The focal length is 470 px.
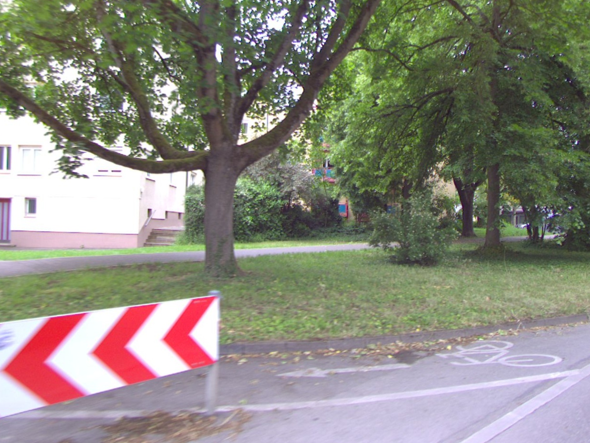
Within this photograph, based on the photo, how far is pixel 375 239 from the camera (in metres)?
12.9

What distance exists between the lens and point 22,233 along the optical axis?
72.3 feet

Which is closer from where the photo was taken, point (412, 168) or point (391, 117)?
point (391, 117)

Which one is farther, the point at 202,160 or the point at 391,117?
the point at 391,117

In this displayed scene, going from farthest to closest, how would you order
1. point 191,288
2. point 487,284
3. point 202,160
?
point 487,284, point 202,160, point 191,288

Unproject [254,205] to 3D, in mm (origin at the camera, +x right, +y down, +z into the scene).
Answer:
(-2120, -809, 24311)

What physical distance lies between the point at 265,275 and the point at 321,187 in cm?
2316

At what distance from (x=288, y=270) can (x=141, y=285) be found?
3122mm

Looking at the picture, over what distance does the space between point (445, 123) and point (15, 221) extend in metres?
19.6

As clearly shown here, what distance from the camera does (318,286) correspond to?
829 cm

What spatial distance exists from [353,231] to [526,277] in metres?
20.1

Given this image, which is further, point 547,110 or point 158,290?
point 547,110

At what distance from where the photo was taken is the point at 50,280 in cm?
856

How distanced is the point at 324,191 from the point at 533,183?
2081cm

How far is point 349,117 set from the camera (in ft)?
49.7

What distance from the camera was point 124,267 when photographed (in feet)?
33.8

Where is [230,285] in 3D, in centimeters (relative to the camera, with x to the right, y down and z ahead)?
(-111, 104, 803)

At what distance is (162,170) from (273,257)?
5229 mm

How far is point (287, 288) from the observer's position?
317 inches

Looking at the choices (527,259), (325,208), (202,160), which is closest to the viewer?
(202,160)

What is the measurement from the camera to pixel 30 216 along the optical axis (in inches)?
865

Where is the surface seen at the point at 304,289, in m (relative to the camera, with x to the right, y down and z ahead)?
(0.15, 1.11, 8.00)

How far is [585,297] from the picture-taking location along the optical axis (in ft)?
26.6
